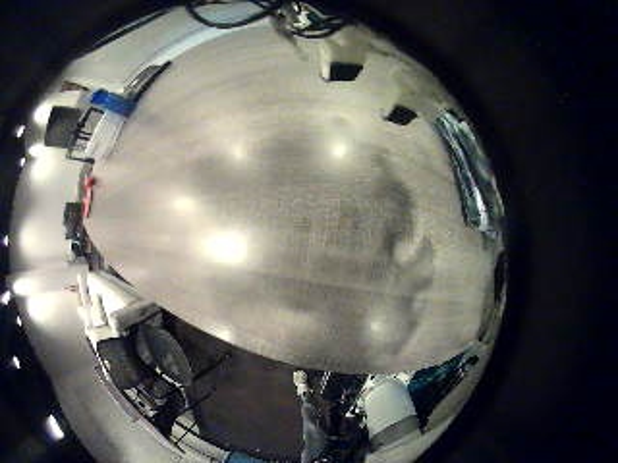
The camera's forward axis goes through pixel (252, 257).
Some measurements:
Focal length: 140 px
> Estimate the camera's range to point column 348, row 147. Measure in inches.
4.1 in
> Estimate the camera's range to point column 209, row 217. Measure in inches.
6.4 in
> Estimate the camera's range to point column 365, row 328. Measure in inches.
4.3 in
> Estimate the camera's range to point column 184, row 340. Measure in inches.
50.1 in
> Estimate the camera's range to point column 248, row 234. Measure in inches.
5.8 in
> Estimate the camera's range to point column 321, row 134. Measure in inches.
4.4 in
